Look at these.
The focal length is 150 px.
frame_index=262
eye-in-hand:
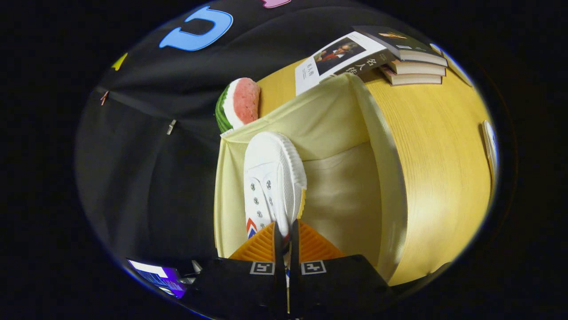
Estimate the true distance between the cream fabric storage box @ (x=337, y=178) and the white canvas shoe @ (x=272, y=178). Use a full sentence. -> The white canvas shoe @ (x=272, y=178) lies at a distance from the cream fabric storage box @ (x=337, y=178) of about 157 millimeters.
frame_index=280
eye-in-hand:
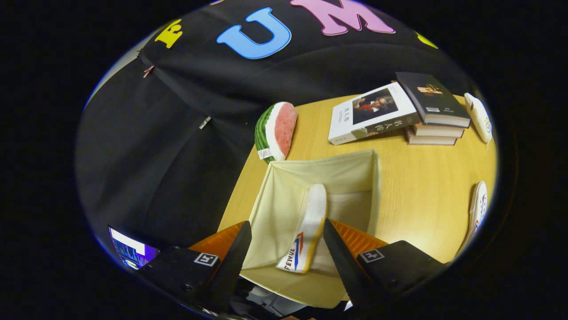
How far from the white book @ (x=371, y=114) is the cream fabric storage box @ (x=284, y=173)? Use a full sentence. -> Between the cream fabric storage box @ (x=284, y=173) and the white book @ (x=371, y=114), the distance is 293 millimeters.
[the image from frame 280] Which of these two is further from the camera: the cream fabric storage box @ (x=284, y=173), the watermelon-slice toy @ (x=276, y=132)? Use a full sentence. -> Looking at the cream fabric storage box @ (x=284, y=173) and the watermelon-slice toy @ (x=276, y=132), the one further back is the watermelon-slice toy.
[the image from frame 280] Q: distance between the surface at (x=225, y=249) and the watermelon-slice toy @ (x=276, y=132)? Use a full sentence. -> The vector from the surface at (x=225, y=249) to the watermelon-slice toy @ (x=276, y=132) has a length of 461 millimeters.
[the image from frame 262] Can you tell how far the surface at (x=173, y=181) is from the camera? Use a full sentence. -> Measured from the camera, the surface at (x=173, y=181) is 708 millimeters away.
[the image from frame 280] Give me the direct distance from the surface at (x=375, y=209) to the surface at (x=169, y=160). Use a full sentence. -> A straight line from the surface at (x=375, y=209) to the surface at (x=169, y=160) would be 1037 millimeters long.
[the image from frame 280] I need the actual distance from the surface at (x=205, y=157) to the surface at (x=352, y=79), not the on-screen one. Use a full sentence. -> The estimated distance from the surface at (x=352, y=79) to the surface at (x=205, y=157) is 1052 millimeters.
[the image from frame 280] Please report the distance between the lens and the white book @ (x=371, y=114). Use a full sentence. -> The distance from the camera to the white book @ (x=371, y=114) comes out to 328 millimeters.
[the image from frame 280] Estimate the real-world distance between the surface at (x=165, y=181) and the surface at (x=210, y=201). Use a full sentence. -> The actual distance between the surface at (x=165, y=181) and the surface at (x=210, y=201) is close to 366 millimeters.
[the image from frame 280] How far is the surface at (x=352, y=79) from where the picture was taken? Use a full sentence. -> In camera coordinates, the surface at (x=352, y=79) has a depth of 522 millimeters.
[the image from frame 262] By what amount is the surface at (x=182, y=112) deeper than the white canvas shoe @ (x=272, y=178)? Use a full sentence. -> How much farther the surface at (x=182, y=112) is than the white canvas shoe @ (x=272, y=178) from the camera: 576 millimeters.
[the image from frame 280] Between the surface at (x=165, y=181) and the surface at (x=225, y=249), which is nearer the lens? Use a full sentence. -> Measured from the camera, the closer of the surface at (x=225, y=249) and the surface at (x=165, y=181) is the surface at (x=225, y=249).
